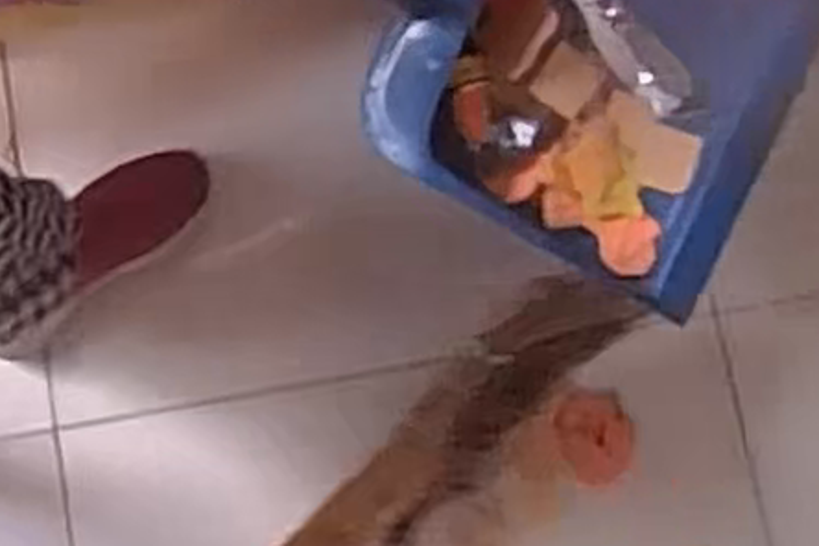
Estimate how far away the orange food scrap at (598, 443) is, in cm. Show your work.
Edges: (592, 389), (592, 487)
Real size ~ 8.9 cm
Apparent size = 487 - 389 = 98 px
Focal length ~ 1360 px
Distance = focal length * real size / apparent size = 1360 * 8.9 / 98 = 123.5 cm
